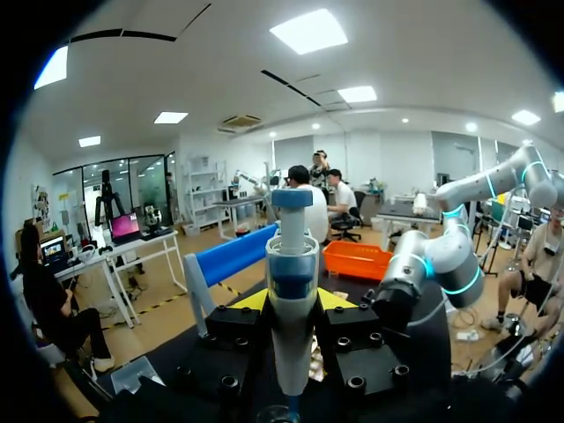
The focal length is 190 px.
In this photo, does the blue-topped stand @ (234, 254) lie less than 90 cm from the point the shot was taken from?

yep

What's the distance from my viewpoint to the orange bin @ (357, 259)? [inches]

about 26.5 in

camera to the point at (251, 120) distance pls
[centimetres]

about 386.8 cm

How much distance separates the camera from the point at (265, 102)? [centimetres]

about 298.2 cm

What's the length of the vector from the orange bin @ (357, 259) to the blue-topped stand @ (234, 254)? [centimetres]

about 47.6 cm

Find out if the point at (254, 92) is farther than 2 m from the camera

yep

